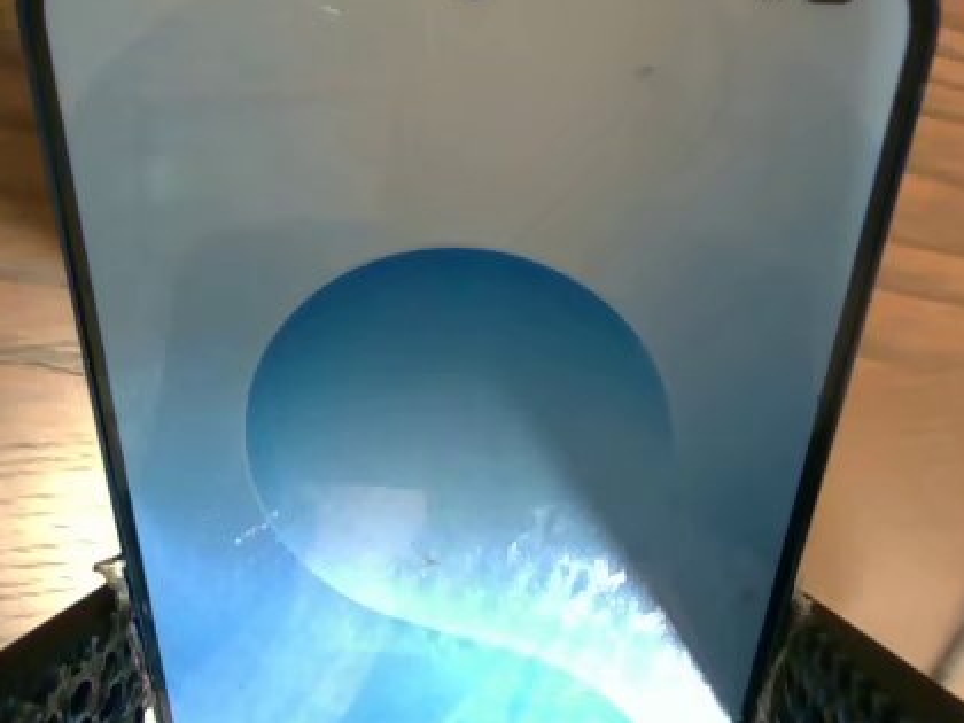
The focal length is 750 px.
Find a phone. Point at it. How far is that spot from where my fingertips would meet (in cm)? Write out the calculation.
Where the fingertips would meet: at (457, 632), depth ≈ 9.5 cm
Phone: at (476, 191), depth ≈ 6.5 cm
Ahead = object depth - fingertip depth = 6.5 - 9.5 = -3.0 cm
Right of the fingertips ≈ 0.2 cm
Down from the fingertips ≈ -4.9 cm
Distance = √(ahead² + right² + down²) = √((-3.0)² + 0.2² + (-4.9)²) = 5.7 cm
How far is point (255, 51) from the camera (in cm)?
6.1
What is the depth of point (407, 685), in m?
0.088
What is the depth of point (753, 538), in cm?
7.9
